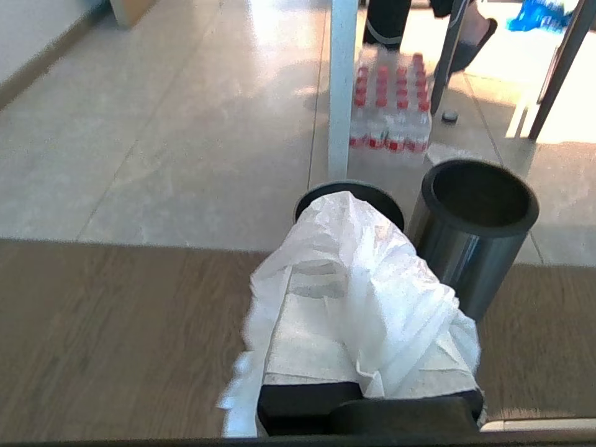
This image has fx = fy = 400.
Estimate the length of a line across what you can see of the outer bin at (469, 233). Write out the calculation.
Actual span: about 19.6 cm
Endpoints: (416, 204), (514, 258)
Span in pixels = sqrt((514 - 416)^2 + (258 - 204)^2) = 112 px
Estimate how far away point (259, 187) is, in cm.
123.6
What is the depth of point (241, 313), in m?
0.933
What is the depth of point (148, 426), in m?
0.771
